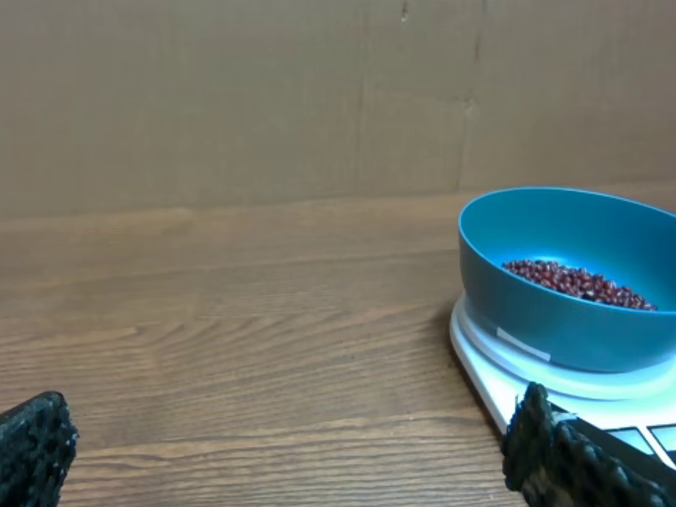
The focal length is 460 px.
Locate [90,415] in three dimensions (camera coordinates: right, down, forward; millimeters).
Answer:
(-166, 109, 295)

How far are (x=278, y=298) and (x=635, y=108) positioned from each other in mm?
574

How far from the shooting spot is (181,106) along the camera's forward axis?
537 mm

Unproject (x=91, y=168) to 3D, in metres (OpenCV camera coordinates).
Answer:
(-0.305, -0.105, 0.547)

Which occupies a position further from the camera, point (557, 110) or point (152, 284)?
point (557, 110)

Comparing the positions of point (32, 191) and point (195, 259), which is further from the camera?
point (32, 191)

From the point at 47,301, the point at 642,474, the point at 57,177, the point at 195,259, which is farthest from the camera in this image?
the point at 57,177

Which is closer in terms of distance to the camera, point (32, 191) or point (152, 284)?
point (152, 284)

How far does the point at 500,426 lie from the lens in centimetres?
29.6

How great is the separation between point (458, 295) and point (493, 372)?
0.127m

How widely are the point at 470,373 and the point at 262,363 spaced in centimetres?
15.0

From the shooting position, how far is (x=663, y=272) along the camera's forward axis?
1.157 feet

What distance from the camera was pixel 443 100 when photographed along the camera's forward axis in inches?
23.72

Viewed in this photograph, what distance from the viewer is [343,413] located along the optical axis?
12.27 inches

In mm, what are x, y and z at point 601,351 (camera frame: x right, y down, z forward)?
(149, 56, 275)

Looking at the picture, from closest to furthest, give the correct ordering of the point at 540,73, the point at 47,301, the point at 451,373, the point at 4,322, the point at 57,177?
1. the point at 451,373
2. the point at 4,322
3. the point at 47,301
4. the point at 57,177
5. the point at 540,73

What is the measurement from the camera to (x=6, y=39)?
464 millimetres

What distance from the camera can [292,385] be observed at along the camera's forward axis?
1.085 ft

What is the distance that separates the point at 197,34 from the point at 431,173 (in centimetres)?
34.6

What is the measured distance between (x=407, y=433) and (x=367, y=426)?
26 millimetres

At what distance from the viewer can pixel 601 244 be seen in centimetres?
38.9

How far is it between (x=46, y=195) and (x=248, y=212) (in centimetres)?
25.5

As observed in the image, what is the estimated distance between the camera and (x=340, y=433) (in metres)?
0.297
